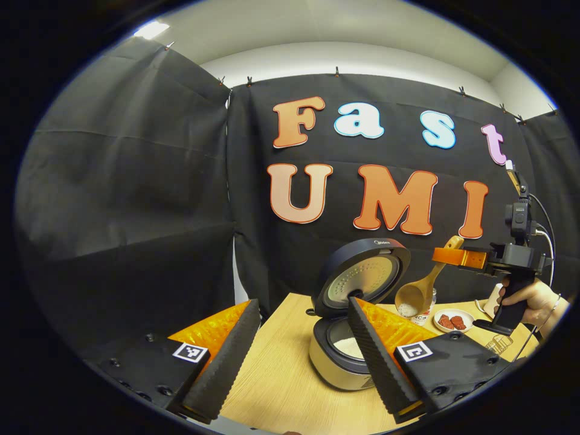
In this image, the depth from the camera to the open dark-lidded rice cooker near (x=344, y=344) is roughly 0.383 m.
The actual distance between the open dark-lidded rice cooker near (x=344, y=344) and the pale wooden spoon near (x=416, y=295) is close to 0.252 m.
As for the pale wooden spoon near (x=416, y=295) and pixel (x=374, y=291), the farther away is pixel (x=374, y=291).
